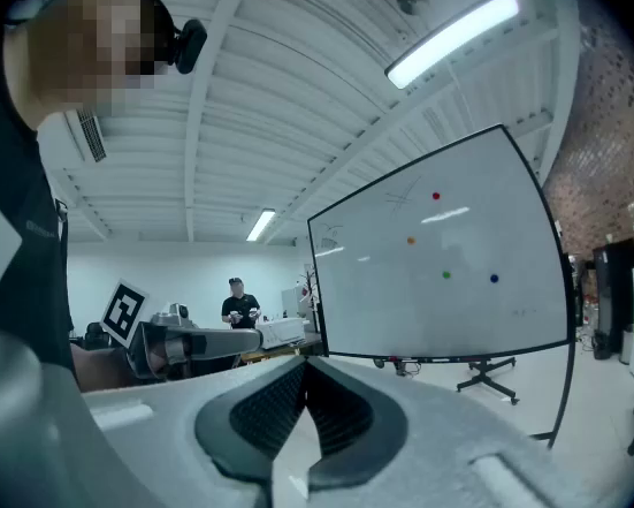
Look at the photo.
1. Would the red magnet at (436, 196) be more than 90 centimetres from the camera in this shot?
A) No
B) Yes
A
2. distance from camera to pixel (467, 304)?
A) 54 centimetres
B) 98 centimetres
A
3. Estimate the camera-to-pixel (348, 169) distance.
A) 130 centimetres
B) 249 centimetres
B
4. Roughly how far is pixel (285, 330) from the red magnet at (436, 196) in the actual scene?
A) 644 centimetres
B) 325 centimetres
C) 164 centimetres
C
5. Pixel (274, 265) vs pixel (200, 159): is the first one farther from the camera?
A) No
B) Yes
B
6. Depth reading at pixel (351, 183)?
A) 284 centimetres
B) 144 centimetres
A
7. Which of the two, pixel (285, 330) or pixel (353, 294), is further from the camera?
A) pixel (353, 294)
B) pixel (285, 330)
B
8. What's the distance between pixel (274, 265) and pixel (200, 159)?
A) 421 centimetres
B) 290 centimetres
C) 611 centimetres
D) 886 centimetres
B
